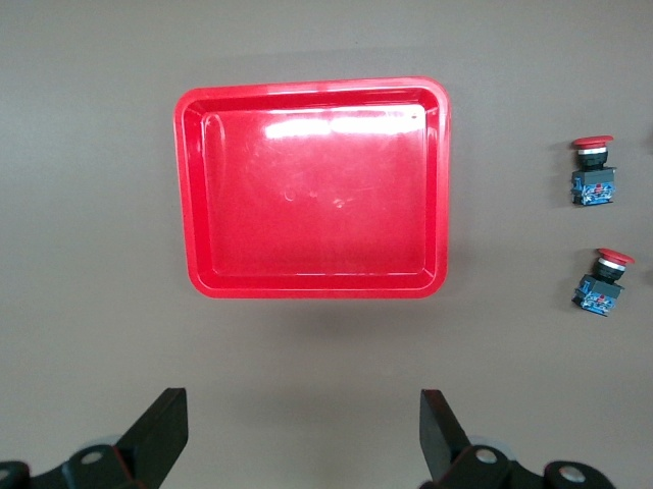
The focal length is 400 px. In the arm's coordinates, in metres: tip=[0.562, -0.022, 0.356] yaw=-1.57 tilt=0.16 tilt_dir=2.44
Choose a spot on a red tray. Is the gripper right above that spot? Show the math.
Red tray: at (311, 189)
Spot straight below the gripper: (350, 237)
Error right in the picture ~ -0.050 m
Error up in the picture ~ 0.063 m
Picture right, in the arm's axes = (cos(yaw), sin(yaw)) = (cos(-1.57), sin(-1.57)) = (0.001, -1.000)
Picture up, in the arm's axes = (-sin(yaw), cos(yaw)) = (1.000, 0.001)
Move = error right * picture right + error up * picture up = -0.050 * (0.001, -1.000) + 0.063 * (1.000, 0.001) = (0.063, 0.050) m
Target = tip + move = (0.562, -0.022) + (0.063, 0.050) = (0.625, 0.028) m
Distance to move = sqrt(0.063**2 + 0.050**2) = 0.080 m
Lined up (within 0.02 m)? 0.080 >= 0.02, so no
